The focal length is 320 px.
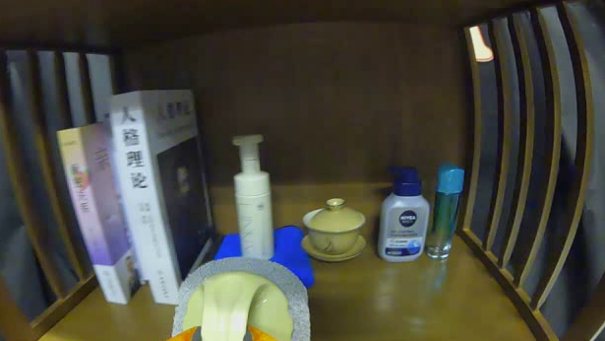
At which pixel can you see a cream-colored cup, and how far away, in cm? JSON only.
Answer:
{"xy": [334, 231], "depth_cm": 38.4}

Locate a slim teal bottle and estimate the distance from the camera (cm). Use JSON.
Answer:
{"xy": [445, 211], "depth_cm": 38.6}

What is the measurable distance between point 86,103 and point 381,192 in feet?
1.45

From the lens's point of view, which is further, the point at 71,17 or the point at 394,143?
the point at 394,143

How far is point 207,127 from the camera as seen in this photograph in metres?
0.45

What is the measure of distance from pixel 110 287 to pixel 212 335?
273 millimetres

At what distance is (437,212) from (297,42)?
31.7cm

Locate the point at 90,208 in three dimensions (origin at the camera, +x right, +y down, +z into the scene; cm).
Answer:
(-21.2, 4.1, 27.3)

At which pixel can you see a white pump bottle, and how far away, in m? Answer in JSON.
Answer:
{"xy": [253, 199], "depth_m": 0.371}

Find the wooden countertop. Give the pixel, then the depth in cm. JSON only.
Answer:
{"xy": [428, 327], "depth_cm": 27.0}

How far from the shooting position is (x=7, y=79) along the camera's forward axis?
215mm

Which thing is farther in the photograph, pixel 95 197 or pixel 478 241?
pixel 478 241

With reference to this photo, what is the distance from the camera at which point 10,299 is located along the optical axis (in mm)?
190

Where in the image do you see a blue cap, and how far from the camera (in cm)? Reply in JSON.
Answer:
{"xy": [408, 183], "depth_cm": 37.6}

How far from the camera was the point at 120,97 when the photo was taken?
259 mm

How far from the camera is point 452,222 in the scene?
15.34 inches

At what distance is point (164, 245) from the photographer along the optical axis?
297 millimetres

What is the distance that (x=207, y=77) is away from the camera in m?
0.44

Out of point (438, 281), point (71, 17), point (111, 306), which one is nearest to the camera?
point (71, 17)

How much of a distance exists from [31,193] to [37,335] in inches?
7.26

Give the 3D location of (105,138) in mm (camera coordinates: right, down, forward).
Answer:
(-207, -45, 298)

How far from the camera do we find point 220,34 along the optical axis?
1.382 feet
